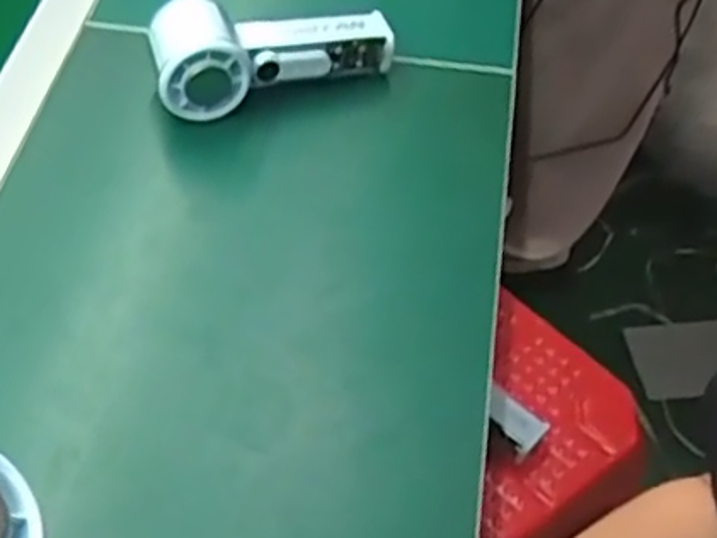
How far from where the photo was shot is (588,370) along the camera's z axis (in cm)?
87.5

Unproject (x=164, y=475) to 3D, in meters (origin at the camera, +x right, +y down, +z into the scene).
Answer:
(-0.093, 0.100, 0.451)

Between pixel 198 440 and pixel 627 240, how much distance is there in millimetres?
1267

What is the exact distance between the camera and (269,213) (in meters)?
0.574

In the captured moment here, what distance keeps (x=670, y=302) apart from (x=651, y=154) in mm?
238

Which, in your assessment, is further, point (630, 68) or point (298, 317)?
point (630, 68)

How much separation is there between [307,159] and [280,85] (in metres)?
0.054

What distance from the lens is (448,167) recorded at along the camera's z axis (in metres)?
0.614

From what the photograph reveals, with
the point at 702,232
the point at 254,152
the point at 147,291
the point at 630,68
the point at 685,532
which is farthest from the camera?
the point at 702,232

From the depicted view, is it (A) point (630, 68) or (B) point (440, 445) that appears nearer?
(B) point (440, 445)

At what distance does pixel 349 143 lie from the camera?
2.040 ft

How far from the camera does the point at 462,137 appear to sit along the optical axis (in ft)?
2.087

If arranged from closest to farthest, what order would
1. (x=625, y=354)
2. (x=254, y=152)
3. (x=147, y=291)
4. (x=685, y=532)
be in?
1. (x=685, y=532)
2. (x=147, y=291)
3. (x=254, y=152)
4. (x=625, y=354)

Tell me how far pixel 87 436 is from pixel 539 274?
1.179m

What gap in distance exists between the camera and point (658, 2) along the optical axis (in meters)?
1.201

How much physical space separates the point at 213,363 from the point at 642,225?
125.2cm

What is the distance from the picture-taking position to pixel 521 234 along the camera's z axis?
57.17 inches

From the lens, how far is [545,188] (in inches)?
55.10

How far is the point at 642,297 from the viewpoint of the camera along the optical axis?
1.543 meters

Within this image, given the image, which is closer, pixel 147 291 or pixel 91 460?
pixel 91 460

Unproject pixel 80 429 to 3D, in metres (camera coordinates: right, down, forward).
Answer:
(-0.138, 0.080, 0.461)

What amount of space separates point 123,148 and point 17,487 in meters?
0.368

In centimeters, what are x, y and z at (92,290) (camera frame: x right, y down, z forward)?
(-14.8, 1.2, 51.8)
